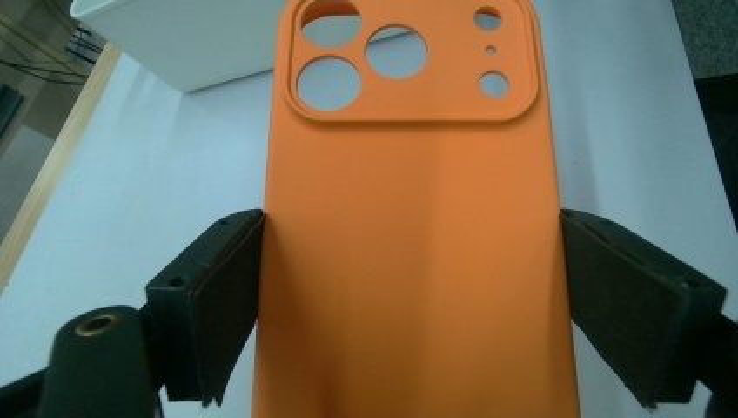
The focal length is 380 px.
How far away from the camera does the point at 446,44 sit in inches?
3.69

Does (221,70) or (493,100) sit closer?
(493,100)

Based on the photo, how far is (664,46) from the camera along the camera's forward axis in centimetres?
19.4

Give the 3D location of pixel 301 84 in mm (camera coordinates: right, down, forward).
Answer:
(-53, -98, 296)

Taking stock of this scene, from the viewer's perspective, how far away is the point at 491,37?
3.69 inches

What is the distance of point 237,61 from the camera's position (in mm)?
298

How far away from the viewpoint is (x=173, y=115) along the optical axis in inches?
13.38

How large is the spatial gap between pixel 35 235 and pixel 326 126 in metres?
0.40

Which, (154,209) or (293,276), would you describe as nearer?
(293,276)

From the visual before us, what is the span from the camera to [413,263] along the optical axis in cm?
8.3

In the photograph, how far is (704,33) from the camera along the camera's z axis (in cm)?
91.2

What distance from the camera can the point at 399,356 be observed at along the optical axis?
0.258 ft

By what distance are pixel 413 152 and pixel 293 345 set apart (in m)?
0.05

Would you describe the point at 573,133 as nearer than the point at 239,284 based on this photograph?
No

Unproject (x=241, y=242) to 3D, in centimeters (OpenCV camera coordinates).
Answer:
(-2.6, 0.7, 7.7)

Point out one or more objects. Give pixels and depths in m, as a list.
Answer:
- case (409, 242): 0.084 m

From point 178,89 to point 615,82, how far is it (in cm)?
33.4

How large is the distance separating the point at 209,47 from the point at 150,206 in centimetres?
13.3
